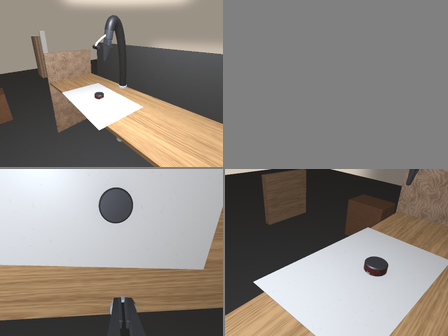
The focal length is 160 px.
Question: What distance separates the can at <115, 205> from the camera? Measure in inches. Return JSON.
Answer: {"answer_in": 14.9}

Question: Calculate the distance from the spot at pixel <21, 226> to the spot at pixel <88, 309>. Measure in inches. Return JSON.
Answer: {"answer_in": 13.2}

Question: i need the depth for the spot at pixel <126, 209>
Measure in inches. Return JSON.
Answer: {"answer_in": 15.1}

Question: Along the viewing direction, how far away is the spot at pixel <21, 226>? Measure in inches. Return JSON.
Answer: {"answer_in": 16.5}

Question: camera to the spot at pixel <27, 304> distance pls
Measure in inches. Return JSON.
Answer: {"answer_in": 20.1}

Question: What's the range from the camera to the spot at pixel <46, 203>? Measure in inches. Return JSON.
Answer: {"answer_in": 15.7}

Question: What is the direct line distance between the spot at pixel <46, 203> and the can at <115, 205>? Measure in inches. Return JSON.
Answer: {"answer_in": 7.1}

